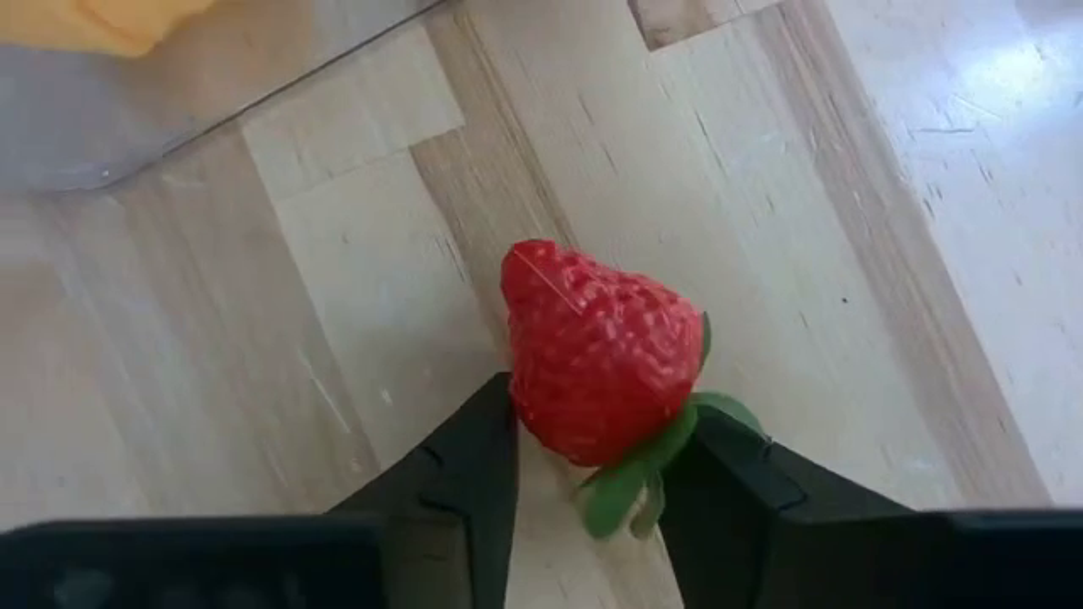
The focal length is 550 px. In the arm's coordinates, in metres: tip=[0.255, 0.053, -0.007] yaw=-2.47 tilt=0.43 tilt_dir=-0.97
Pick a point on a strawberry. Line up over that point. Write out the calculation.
Strawberry: at (601, 354)
Going straight down, the gripper lands at: (593, 398)
Gap right in the image ~ -0.002 m
Gap up in the image ~ 0.009 m
Image right, in the arm's axes = (cos(yaw), sin(yaw)) = (cos(-2.47), sin(-2.47)) = (-0.783, -0.622)
Image up, in the arm's axes = (-sin(yaw), cos(yaw)) = (0.622, -0.783)
Move = gap right * image right + gap up * image up = -0.002 * (-0.783, -0.622) + 0.009 * (0.622, -0.783) = (0.007, -0.006) m
Goal = tip + move = (0.255, 0.053) + (0.007, -0.006) = (0.262, 0.047) m
Length of the move = sqrt(0.007**2 + (-0.006)**2) = 0.009 m
Already lined up (within 0.02 m)? 0.009 < 0.02, so yes
